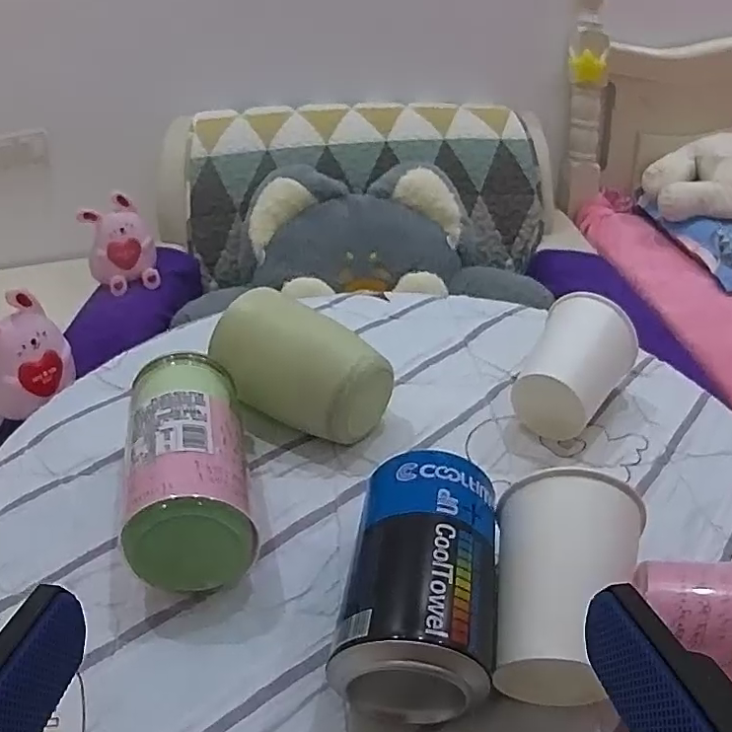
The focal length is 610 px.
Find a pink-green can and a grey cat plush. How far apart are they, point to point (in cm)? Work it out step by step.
Pink-green can: pixel (187, 533), depth ~ 26.7 cm
Grey cat plush: pixel (320, 239), depth ~ 96.1 cm
Gap across the image ~ 34.1 cm
Depth gap = 96.1 - 26.7 = 69.4 cm
Distance = sqrt(gap across the image**2 + depth gap**2) = sqrt(34.1**2 + 69.4**2) = 77.3 cm
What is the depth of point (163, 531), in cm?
26.3
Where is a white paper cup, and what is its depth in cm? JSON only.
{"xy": [571, 529], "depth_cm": 23.6}
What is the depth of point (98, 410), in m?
0.419
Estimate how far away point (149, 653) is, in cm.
26.0
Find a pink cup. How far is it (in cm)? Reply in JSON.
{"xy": [725, 613], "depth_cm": 19.7}
